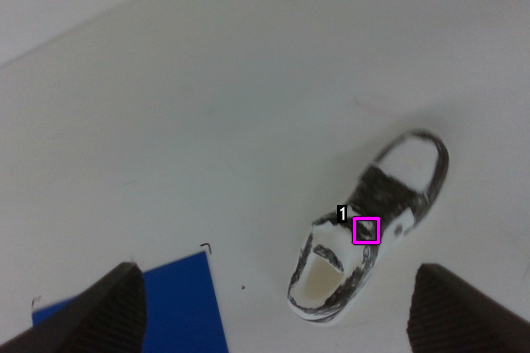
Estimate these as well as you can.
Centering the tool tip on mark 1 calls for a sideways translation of 67mm right.
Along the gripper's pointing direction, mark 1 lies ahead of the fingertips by 162mm.
